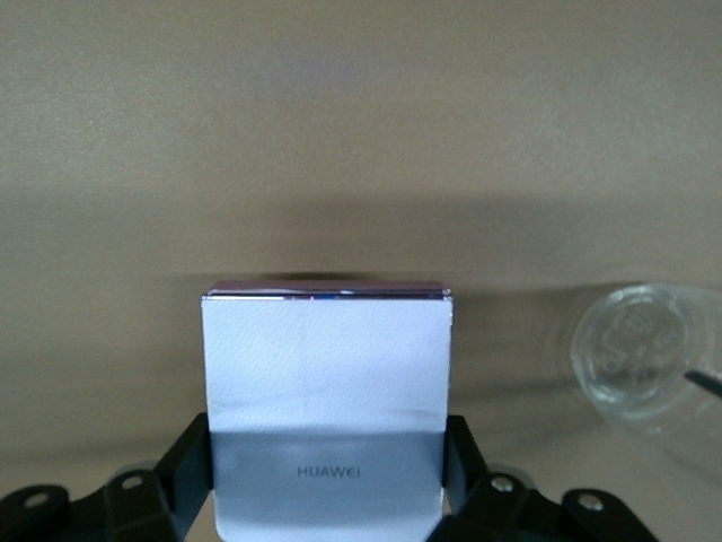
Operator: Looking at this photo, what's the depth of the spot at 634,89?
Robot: Looks like 16.9 cm.
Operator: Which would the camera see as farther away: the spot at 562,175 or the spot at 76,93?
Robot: The spot at 562,175 is further away.
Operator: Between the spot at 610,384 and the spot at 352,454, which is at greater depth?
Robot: The spot at 610,384 is further away.
